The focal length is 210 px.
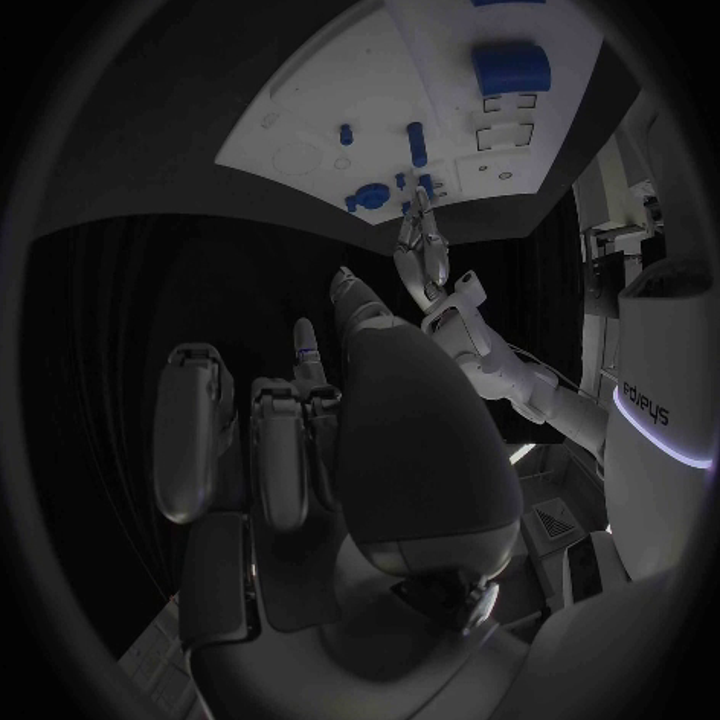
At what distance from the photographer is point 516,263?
40.36 inches

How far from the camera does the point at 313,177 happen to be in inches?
9.94

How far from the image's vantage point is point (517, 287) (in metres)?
1.055

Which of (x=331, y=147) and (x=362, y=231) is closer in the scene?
(x=331, y=147)

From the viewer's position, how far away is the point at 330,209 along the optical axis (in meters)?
0.375

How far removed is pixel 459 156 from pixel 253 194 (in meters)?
0.317

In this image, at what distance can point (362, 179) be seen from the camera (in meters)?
0.276

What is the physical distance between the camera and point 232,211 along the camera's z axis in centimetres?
28.3

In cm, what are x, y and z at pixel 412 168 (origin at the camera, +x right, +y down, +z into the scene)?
(8.1, -23.1, 25.2)

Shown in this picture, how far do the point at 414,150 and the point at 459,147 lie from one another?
102 mm

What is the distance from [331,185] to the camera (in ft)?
0.923

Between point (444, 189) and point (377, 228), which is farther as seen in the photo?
point (377, 228)

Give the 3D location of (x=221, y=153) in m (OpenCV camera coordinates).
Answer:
(-0.155, -0.189, 0.154)

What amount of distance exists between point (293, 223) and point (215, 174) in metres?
0.225

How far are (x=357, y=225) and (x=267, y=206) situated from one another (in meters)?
0.234

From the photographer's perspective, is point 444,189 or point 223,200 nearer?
point 223,200

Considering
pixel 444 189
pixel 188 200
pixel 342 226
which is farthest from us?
pixel 342 226

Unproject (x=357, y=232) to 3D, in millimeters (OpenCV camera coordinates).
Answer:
(-5, -281, 523)

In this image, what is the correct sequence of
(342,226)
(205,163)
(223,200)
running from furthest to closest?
(342,226), (223,200), (205,163)

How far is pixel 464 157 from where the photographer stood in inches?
8.51

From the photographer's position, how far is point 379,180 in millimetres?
284

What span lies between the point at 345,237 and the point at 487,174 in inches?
15.39

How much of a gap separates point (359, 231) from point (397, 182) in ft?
0.819
